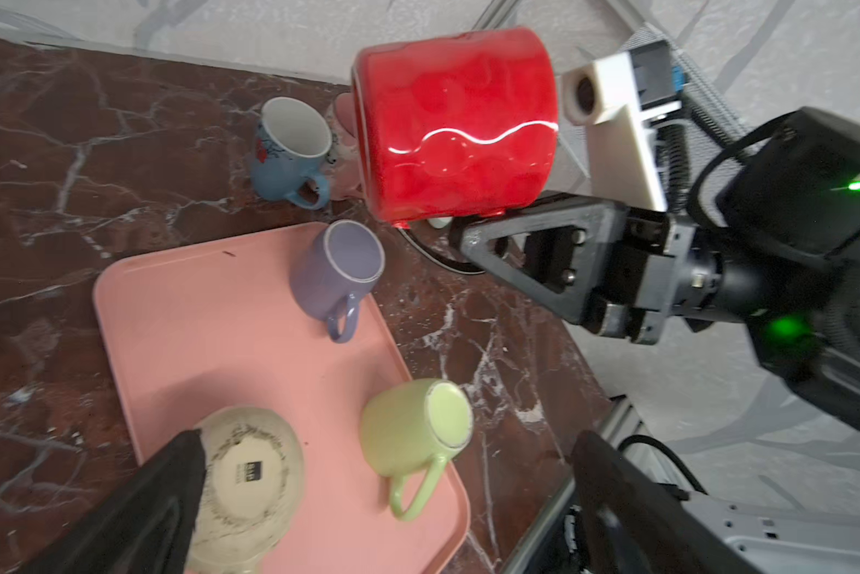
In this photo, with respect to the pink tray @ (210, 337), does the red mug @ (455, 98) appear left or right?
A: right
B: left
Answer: A
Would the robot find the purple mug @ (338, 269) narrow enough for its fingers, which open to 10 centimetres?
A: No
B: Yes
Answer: B
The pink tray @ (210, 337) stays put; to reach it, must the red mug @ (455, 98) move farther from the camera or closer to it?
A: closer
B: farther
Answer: B
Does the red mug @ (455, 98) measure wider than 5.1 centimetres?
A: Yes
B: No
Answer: A
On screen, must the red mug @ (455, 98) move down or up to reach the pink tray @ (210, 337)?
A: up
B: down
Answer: B
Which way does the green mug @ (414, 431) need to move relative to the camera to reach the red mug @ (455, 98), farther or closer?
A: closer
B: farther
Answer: A
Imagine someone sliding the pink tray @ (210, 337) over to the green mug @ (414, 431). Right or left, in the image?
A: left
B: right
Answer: B
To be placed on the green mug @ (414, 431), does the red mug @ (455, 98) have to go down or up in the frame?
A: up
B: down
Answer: B
